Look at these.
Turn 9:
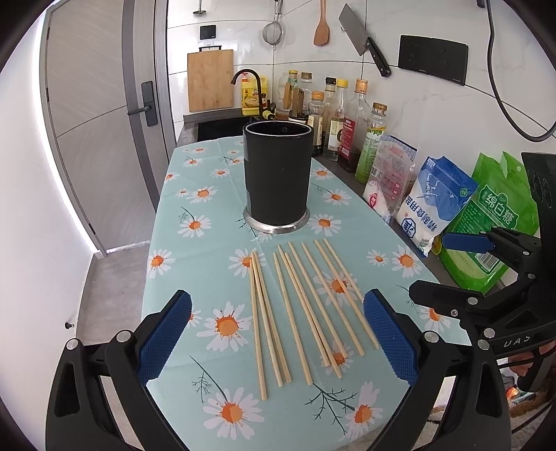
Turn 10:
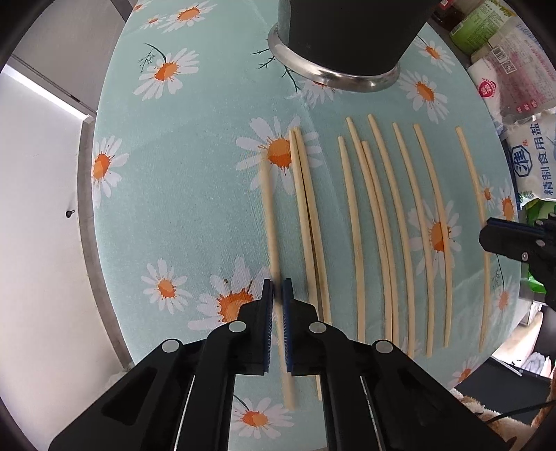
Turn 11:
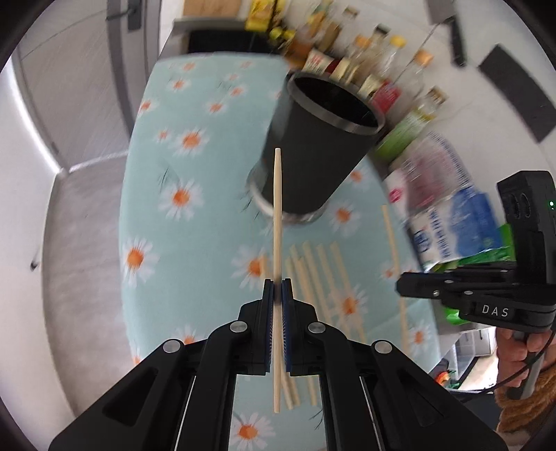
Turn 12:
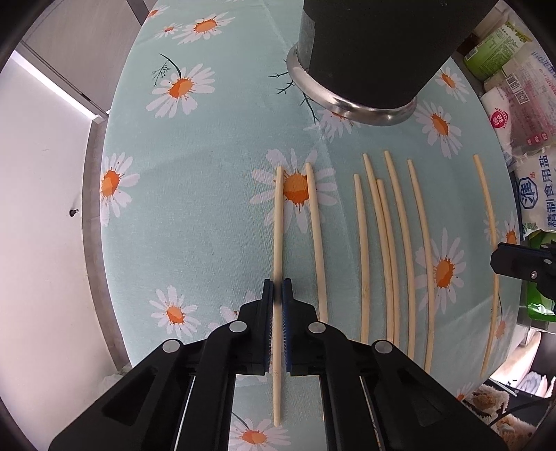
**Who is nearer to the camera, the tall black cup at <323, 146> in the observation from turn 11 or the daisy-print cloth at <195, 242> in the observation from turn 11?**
Looking at the tall black cup at <323, 146> in the observation from turn 11 and the daisy-print cloth at <195, 242> in the observation from turn 11, the camera sits closer to the tall black cup.

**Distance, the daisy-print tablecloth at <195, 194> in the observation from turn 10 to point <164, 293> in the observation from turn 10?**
The estimated distance from point <164, 293> in the observation from turn 10 to the daisy-print tablecloth at <195, 194> in the observation from turn 10 is 7.1 centimeters.

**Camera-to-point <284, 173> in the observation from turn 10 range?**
The estimated depth of point <284, 173> in the observation from turn 10 from the camera is 13.0 centimeters.

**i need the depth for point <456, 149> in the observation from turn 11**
Point <456, 149> in the observation from turn 11 sits 28.9 centimeters from the camera.

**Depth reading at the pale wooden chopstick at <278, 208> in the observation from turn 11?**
The distance from the camera to the pale wooden chopstick at <278, 208> in the observation from turn 11 comes out to 13.4 centimeters.

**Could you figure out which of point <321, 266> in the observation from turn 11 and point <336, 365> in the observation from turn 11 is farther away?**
Of point <321, 266> in the observation from turn 11 and point <336, 365> in the observation from turn 11, the more remote from the camera is point <321, 266> in the observation from turn 11.

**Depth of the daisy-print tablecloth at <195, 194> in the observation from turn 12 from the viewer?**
The depth at the daisy-print tablecloth at <195, 194> in the observation from turn 12 is 13.2 centimeters.

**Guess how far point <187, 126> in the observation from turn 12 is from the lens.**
Looking through the camera, point <187, 126> in the observation from turn 12 is about 13.5 centimeters away.

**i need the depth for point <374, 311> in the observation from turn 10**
The distance between the lens and point <374, 311> in the observation from turn 10 is 13.1 centimeters.

